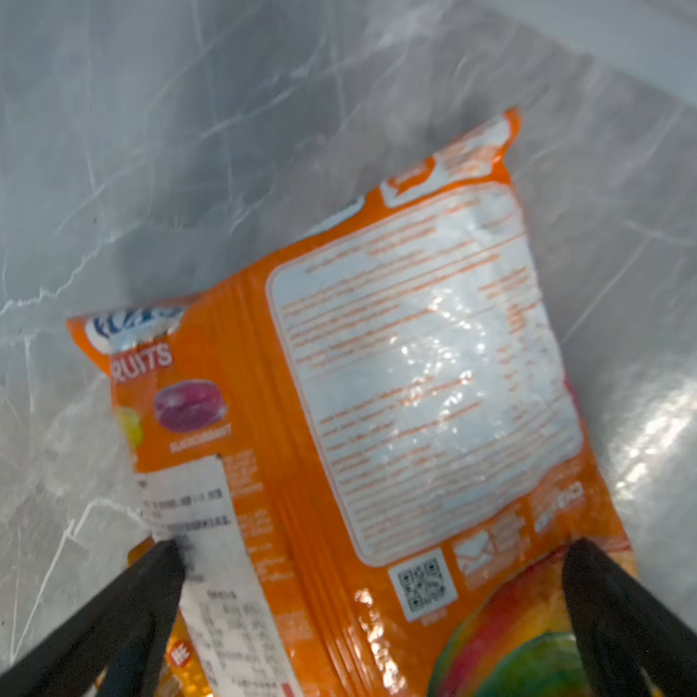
Give the vertical distance between the gripper's pointing direction and the crinkly orange packet in the hand-mounted camera view. (in meters)
Up by 0.042 m
Estimate how far from the lens the crinkly orange packet is. (in meters)
0.079 m
Looking at the image, how far left or right of the fingertips is the crinkly orange packet? (in meters)
Right by 0.001 m
